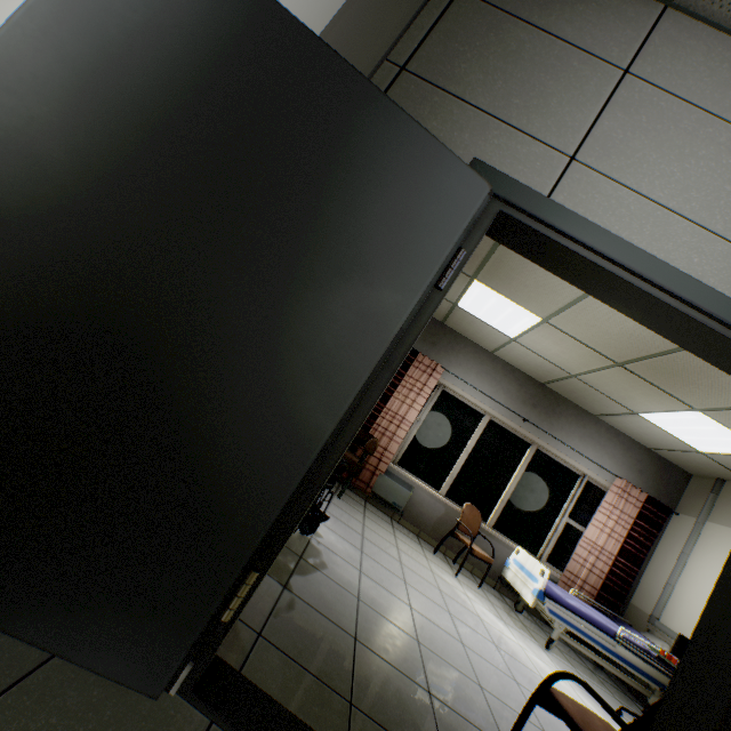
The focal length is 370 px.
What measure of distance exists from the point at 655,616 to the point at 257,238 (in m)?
7.21

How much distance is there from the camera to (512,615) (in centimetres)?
491

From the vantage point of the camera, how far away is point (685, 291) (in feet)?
4.49

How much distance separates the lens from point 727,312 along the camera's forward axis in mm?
1354

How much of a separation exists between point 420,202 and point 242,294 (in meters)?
0.70

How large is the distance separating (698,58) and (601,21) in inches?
17.3

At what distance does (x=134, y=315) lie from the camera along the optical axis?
110 cm

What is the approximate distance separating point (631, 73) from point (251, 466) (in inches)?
86.5

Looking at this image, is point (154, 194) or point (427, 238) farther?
point (427, 238)

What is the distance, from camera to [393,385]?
6.23 meters

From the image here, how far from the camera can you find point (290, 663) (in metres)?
1.62

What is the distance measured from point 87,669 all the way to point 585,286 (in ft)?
7.29

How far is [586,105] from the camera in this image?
1.53m

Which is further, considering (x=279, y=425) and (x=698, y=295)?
(x=698, y=295)

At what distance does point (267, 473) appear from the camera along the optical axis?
3.86ft

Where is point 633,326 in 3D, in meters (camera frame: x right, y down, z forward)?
(2.64, -0.39, 3.60)

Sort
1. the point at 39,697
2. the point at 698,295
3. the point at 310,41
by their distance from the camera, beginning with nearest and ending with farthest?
the point at 39,697 → the point at 310,41 → the point at 698,295

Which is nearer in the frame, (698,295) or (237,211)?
(237,211)

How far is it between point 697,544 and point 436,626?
4838mm

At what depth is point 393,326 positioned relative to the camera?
1272 mm

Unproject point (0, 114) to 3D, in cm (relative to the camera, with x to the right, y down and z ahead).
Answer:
(-103, -71, 103)

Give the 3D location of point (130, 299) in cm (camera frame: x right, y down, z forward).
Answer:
(-70, -20, 110)

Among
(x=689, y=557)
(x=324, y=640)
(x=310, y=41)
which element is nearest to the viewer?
(x=310, y=41)
